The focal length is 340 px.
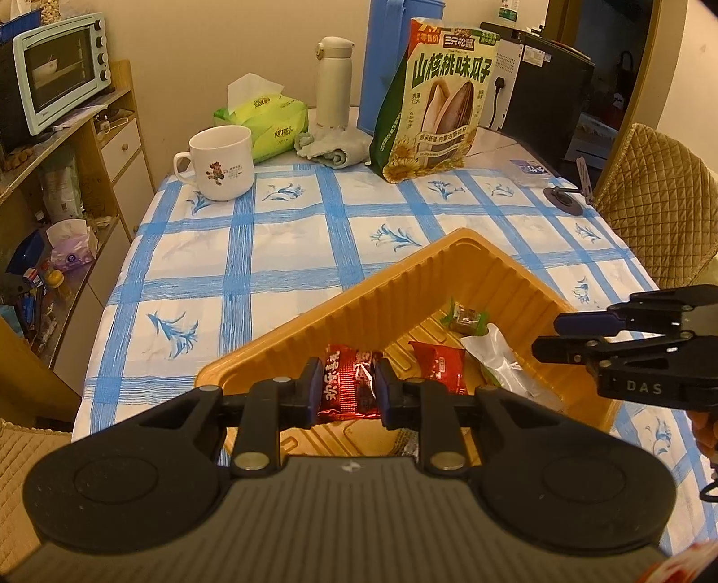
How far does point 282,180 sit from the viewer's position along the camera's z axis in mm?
463

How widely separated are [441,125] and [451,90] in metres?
0.058

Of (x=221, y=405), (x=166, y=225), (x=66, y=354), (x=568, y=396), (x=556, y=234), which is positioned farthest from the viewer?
(x=66, y=354)

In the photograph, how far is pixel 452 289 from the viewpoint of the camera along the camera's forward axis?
31.3 cm

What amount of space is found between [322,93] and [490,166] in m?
0.351

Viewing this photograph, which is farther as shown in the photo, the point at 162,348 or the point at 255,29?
the point at 255,29

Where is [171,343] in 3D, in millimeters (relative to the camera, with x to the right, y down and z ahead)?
(-159, 53, 266)

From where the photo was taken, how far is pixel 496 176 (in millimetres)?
542

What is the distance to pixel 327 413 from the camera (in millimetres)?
132

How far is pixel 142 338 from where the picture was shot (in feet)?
0.865

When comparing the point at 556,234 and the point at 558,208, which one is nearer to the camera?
the point at 556,234

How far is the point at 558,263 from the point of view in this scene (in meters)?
0.388

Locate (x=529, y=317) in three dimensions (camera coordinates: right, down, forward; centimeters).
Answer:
(16.2, 3.0, 27.1)

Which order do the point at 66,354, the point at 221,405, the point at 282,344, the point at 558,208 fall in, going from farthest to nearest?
the point at 66,354 → the point at 558,208 → the point at 282,344 → the point at 221,405

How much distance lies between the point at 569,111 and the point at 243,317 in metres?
1.110

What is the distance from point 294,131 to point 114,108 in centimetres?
85.8

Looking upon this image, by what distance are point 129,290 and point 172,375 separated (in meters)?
0.123

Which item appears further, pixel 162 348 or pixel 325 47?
pixel 325 47

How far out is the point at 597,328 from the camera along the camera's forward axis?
0.609 feet

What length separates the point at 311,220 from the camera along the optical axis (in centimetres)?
39.8

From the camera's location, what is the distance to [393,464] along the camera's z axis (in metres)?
0.059

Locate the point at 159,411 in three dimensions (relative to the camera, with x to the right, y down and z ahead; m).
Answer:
(-0.051, 0.034, 0.074)

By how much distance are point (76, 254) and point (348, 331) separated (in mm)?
864
